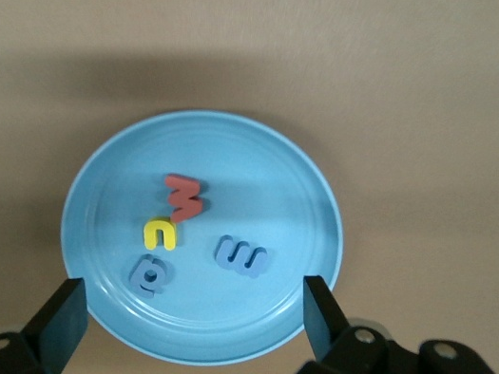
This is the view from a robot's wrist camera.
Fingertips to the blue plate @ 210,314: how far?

0.143 metres

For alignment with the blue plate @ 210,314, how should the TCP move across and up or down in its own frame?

0.005 metres to the right; 0.086 metres down

